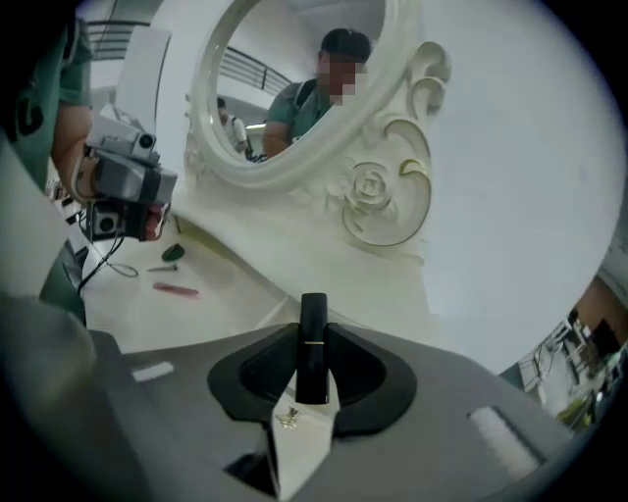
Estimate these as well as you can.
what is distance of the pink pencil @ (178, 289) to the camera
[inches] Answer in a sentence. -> The pink pencil @ (178, 289) appears at a camera distance of 8.6 inches.
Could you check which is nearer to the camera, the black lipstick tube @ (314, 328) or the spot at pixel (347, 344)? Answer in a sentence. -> Between the spot at pixel (347, 344) and the black lipstick tube @ (314, 328), the nearer to the camera turns out to be the spot at pixel (347, 344).
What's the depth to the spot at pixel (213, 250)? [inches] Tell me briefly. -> The depth of the spot at pixel (213, 250) is 12.4 inches.
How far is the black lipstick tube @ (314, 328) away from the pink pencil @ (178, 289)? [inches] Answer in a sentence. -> The direct distance between the black lipstick tube @ (314, 328) and the pink pencil @ (178, 289) works out to 11.1 inches.
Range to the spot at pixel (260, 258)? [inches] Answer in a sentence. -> The depth at the spot at pixel (260, 258) is 7.9 inches.
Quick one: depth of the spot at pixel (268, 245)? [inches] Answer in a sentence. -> The spot at pixel (268, 245) is at a depth of 9.0 inches.
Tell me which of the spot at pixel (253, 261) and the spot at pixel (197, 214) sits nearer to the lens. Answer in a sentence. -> Between the spot at pixel (253, 261) and the spot at pixel (197, 214), the lens is nearest to the spot at pixel (253, 261).
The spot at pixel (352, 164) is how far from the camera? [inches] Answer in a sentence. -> Measured from the camera, the spot at pixel (352, 164) is 7.3 inches away.
